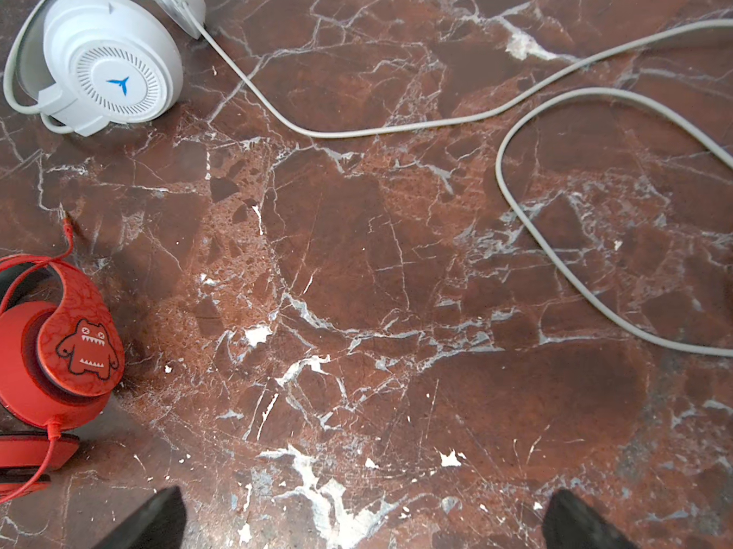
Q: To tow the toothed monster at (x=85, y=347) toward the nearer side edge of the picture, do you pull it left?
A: Yes
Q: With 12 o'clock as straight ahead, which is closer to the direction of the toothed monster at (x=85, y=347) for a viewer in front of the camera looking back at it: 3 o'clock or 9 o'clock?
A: 3 o'clock
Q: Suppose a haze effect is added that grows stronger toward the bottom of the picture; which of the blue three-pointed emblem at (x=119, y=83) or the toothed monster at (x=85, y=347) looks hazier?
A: The toothed monster
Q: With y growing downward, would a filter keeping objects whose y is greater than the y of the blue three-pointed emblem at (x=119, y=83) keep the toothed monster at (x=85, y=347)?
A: Yes
